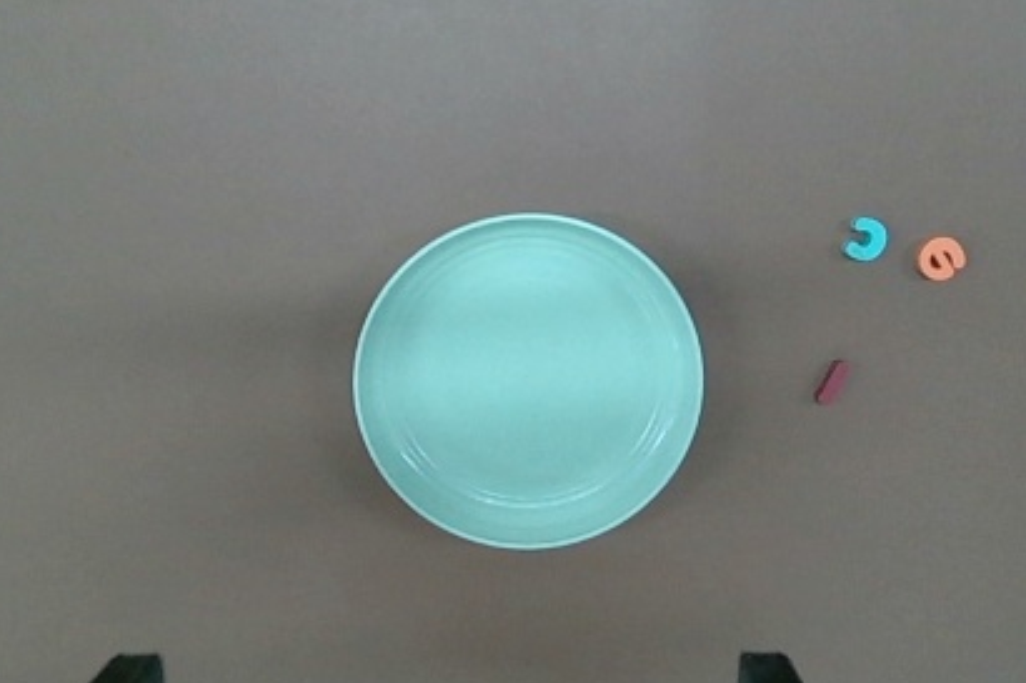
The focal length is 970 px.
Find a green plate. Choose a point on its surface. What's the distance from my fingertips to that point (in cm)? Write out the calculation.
Where the fingertips would meet: pixel (454, 675), depth: about 16.4 cm
Green plate: pixel (526, 371), depth: about 56.7 cm
Ahead = object depth - fingertip depth = 56.7 - 16.4 = 40.3 cm
Right of the fingertips: about 1.7 cm
Down from the fingertips: about -2.6 cm
Distance = sqrt(ahead^2 + right^2 + down^2) = sqrt(40.3^2 + 1.7^2 + (-2.6)^2) = 40.4 cm
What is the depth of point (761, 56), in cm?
53.7
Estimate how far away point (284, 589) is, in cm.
59.7
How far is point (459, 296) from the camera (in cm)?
55.6
